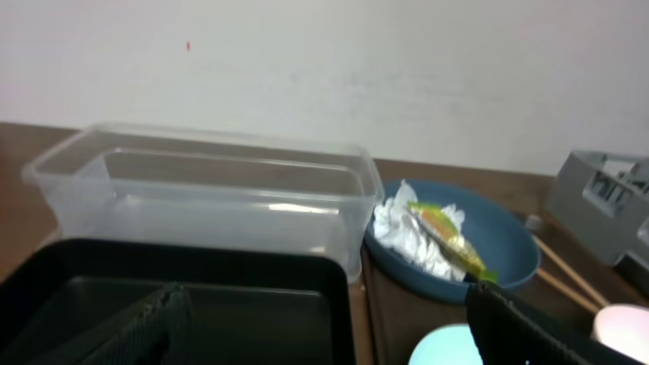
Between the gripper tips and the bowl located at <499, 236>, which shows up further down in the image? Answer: the gripper tips
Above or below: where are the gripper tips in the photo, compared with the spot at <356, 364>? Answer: above
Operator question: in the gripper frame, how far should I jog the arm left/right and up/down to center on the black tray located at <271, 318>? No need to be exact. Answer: left by 5cm; down by 17cm
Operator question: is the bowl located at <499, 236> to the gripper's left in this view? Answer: no
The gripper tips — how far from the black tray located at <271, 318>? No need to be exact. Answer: around 23cm
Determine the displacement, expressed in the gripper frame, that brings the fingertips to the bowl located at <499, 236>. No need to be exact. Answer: right by 22cm; down by 17cm; forward by 27cm
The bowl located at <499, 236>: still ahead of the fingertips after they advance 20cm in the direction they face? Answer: yes
